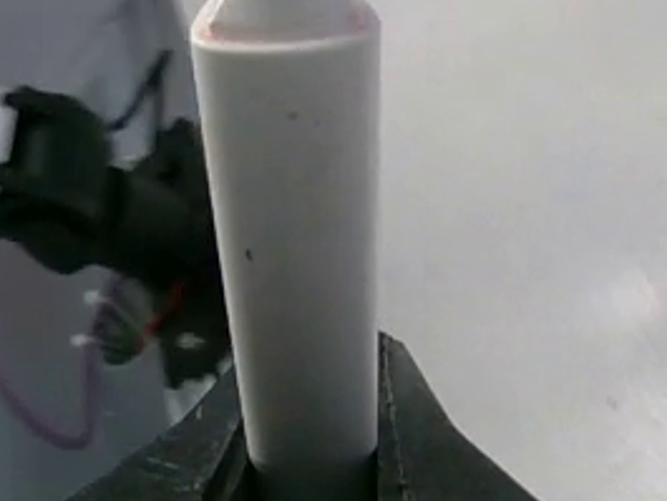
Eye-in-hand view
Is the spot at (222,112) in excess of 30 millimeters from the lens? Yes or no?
Yes.
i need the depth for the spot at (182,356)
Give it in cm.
60.7 centimeters.
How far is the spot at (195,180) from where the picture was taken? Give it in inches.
25.9 inches.
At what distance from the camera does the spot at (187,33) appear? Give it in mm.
752 millimeters.
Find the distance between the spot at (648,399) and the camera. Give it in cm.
38.5 centimeters.
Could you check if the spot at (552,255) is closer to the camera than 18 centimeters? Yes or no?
No.
